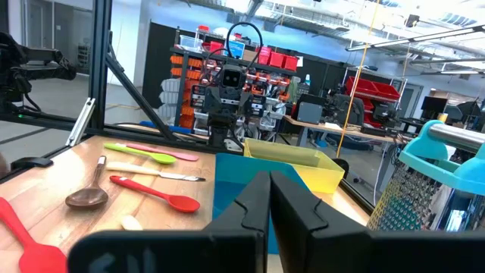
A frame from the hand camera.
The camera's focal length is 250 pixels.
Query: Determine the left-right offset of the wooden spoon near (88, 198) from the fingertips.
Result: 256 mm left.
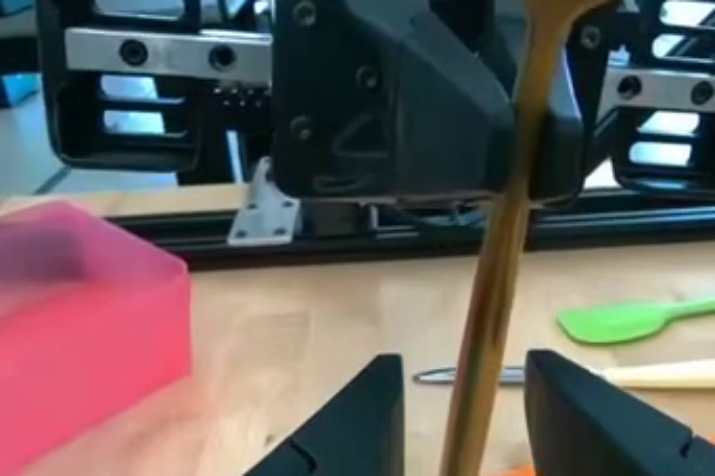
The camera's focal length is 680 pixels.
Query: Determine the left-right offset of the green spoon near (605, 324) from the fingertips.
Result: 127 mm right.
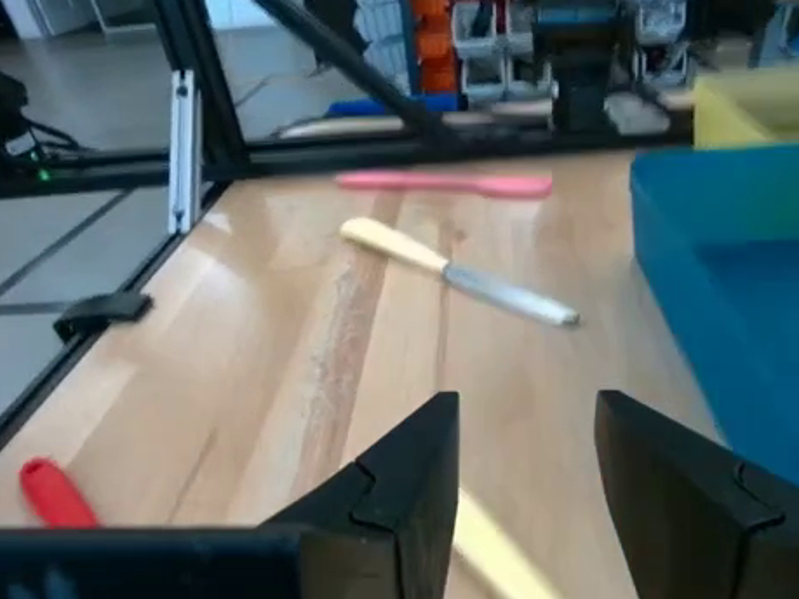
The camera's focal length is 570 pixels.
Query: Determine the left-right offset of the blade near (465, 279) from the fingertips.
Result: 15 mm left.
